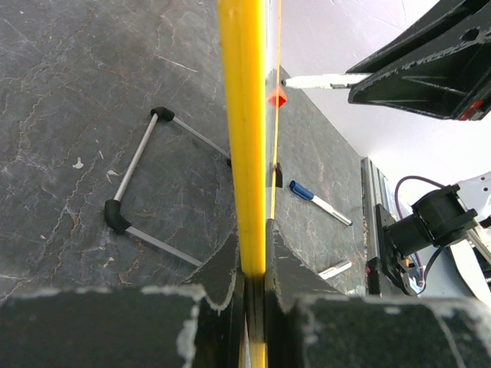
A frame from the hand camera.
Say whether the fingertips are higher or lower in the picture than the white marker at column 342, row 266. higher
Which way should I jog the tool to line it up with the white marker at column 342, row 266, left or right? right
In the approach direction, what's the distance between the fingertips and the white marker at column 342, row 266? approx. 11.5 cm
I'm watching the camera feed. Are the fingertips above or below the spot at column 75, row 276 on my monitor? above
